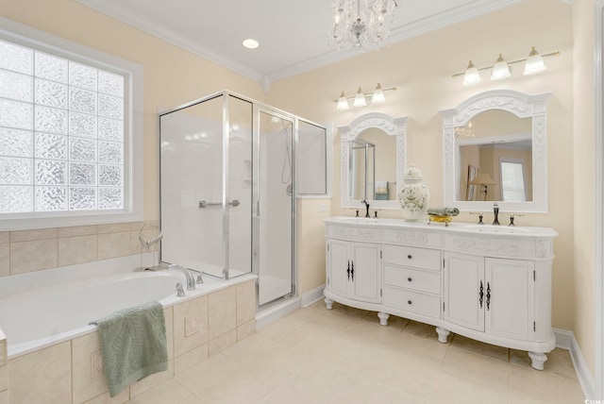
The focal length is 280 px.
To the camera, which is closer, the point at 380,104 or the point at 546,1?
the point at 546,1

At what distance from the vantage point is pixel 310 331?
2455mm

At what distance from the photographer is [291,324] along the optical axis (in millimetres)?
2600

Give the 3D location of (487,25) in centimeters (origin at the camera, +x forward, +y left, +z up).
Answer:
(249, -164, 156)

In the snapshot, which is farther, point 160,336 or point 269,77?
point 269,77

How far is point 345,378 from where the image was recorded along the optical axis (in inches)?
71.7

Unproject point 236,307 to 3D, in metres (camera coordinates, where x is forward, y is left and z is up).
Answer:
(2.29, 0.53, -0.86)

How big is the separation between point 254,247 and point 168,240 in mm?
913

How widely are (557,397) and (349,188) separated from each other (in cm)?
231

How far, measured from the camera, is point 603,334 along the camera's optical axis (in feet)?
4.62

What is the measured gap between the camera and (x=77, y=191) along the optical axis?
2.40 meters

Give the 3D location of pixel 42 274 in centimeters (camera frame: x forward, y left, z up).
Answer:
(212, 196, -55)

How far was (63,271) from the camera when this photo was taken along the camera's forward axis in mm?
2219

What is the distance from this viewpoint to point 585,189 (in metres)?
1.78

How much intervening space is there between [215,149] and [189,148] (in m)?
0.44

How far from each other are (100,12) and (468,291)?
380cm

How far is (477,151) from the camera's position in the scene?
100 inches

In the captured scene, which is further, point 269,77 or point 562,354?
point 269,77

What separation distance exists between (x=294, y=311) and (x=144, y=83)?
2709 mm

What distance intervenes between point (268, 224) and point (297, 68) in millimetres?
2182

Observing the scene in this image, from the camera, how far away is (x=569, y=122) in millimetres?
2152

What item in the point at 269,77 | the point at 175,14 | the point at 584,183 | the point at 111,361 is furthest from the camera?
the point at 269,77

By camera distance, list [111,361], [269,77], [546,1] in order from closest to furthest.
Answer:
[111,361] → [546,1] → [269,77]
